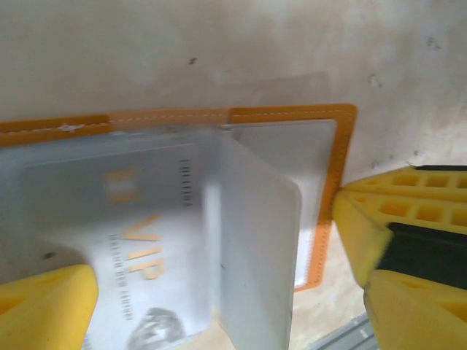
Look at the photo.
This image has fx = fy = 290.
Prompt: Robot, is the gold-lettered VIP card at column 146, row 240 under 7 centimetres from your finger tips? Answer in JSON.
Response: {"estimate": true}

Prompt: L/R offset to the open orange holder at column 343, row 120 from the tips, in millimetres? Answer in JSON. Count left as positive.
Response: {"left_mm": -53}

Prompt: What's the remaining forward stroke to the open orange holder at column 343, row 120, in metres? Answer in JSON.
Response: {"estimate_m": 0.065}

